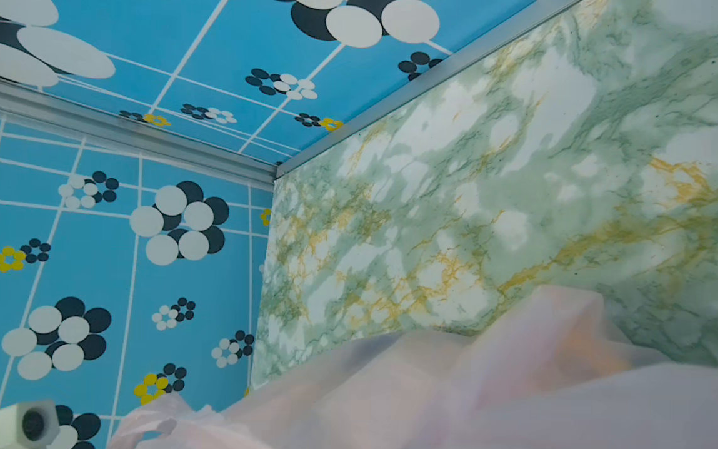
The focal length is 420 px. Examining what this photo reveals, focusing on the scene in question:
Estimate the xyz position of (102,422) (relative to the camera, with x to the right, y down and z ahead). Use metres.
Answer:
(-0.373, 0.275, 0.647)

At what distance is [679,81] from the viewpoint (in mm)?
216

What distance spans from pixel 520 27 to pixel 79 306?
0.68 metres

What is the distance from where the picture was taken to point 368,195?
472 millimetres

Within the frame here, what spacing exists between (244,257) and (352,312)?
38.6 centimetres

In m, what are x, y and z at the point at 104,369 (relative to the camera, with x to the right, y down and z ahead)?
(-0.374, 0.204, 0.657)

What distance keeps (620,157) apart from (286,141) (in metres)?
0.54

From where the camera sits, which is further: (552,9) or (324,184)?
(324,184)

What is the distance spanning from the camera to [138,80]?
57.9 cm

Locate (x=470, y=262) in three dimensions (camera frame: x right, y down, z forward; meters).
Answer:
(0.090, 0.029, 0.323)

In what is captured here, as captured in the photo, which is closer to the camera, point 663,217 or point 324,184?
point 663,217

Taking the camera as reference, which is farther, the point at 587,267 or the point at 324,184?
the point at 324,184

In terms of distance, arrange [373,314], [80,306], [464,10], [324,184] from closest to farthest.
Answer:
[464,10]
[373,314]
[324,184]
[80,306]

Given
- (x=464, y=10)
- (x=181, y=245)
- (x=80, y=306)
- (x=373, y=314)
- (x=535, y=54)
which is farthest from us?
(x=181, y=245)

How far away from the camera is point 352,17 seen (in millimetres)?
407

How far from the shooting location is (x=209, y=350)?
73.6 centimetres

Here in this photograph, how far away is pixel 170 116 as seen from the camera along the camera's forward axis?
2.180 ft

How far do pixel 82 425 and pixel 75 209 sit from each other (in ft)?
0.96

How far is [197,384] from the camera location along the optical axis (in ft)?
2.36

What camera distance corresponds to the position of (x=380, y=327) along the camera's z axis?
0.41 m

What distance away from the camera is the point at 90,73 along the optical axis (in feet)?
1.89

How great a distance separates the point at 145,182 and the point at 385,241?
47.5 cm

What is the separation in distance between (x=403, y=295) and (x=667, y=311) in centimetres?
22.0
